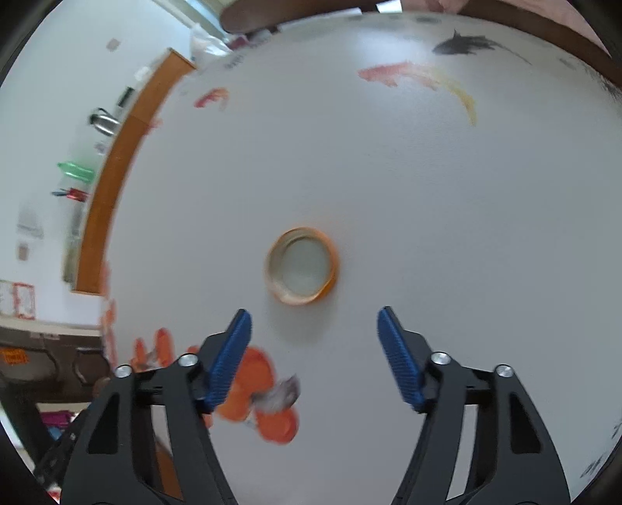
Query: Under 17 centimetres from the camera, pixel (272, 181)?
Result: no
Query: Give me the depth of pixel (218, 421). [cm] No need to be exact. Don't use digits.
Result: twenty-one centimetres
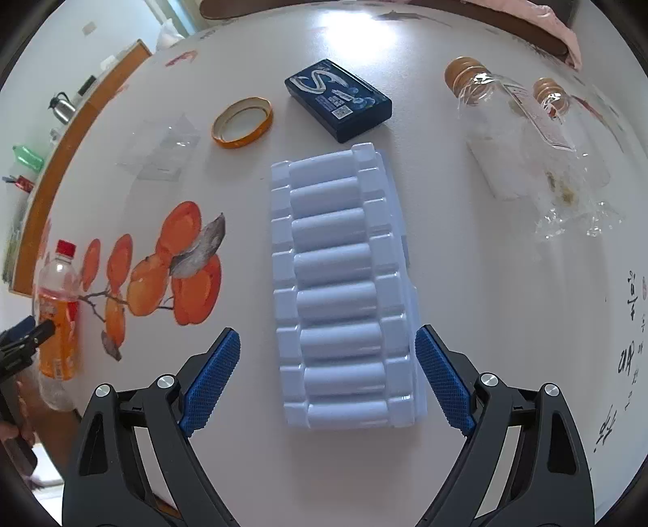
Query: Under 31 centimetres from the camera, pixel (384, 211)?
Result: yes
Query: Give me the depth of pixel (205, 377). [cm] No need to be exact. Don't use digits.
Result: eight centimetres
